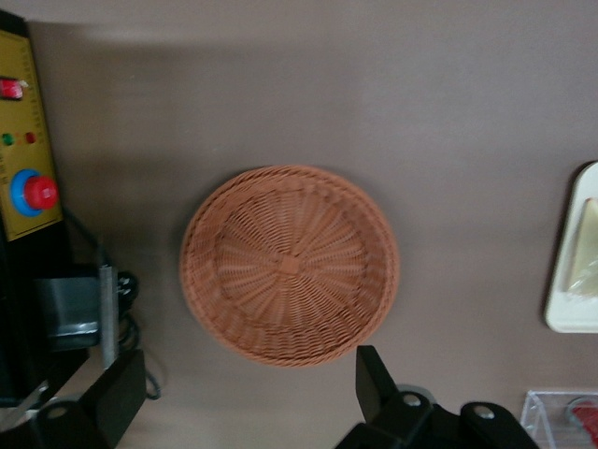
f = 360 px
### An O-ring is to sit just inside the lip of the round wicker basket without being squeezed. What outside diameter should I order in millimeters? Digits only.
272

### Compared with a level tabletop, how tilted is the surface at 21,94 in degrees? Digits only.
83

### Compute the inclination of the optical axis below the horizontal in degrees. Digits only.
74

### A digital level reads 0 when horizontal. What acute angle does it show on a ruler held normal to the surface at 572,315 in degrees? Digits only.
89

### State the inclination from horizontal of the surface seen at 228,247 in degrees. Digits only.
1

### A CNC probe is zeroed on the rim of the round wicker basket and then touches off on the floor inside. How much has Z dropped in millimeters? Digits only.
45

